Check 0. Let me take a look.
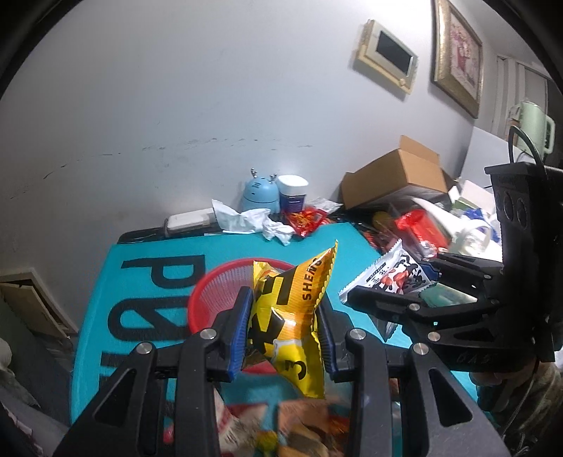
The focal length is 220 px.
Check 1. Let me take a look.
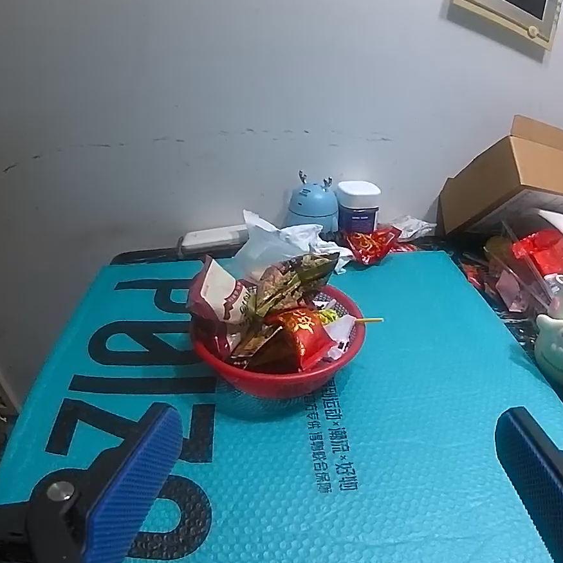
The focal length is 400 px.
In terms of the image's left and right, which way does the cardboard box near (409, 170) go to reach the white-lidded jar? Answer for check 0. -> left
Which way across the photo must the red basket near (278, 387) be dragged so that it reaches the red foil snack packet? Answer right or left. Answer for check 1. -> right
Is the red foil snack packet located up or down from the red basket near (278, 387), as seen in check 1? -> up
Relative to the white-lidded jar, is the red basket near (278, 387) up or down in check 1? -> down
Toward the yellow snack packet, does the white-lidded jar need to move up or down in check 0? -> down
